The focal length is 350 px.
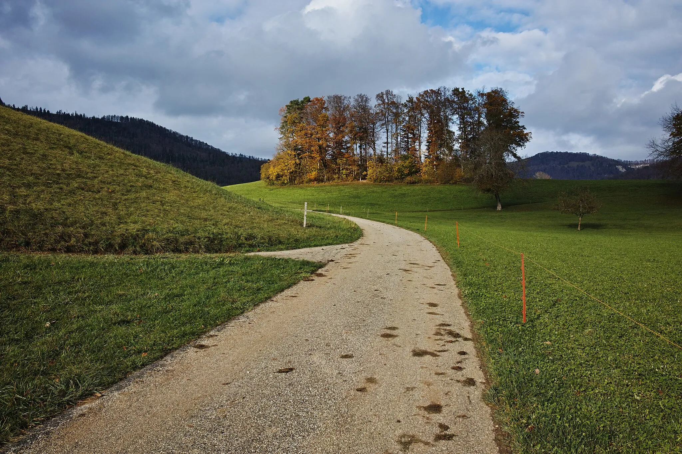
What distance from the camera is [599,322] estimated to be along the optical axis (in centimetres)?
648

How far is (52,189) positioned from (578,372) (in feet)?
55.7

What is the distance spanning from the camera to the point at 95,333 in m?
5.32

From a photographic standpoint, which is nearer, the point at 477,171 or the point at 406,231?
the point at 406,231

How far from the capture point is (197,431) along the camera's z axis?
10.7 feet

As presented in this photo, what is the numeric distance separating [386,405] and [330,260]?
8767 millimetres

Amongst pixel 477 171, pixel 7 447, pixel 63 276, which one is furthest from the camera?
pixel 477 171

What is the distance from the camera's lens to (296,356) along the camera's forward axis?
4.90 m

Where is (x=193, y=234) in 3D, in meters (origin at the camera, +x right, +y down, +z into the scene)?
(-5.66, 0.28, 13.36)

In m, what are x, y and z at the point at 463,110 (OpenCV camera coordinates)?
(22.28, -21.22, 63.34)

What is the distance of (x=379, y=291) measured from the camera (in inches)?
333

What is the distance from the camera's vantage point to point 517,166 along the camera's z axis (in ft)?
150

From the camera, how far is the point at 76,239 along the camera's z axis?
35.2 ft

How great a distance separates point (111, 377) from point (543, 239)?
22340mm

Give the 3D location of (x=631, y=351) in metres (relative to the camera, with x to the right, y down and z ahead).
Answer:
(4.36, 1.87, 5.21)

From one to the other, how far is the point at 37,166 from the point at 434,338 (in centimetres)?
1746

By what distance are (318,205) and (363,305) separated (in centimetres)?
4067

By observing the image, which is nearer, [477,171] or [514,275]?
[514,275]

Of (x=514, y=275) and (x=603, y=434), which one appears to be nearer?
(x=603, y=434)

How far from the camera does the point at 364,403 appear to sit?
374 cm

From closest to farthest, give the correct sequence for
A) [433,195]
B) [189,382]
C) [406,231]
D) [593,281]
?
[189,382], [593,281], [406,231], [433,195]

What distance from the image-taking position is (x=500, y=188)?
146 ft

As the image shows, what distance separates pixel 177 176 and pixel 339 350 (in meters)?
19.7
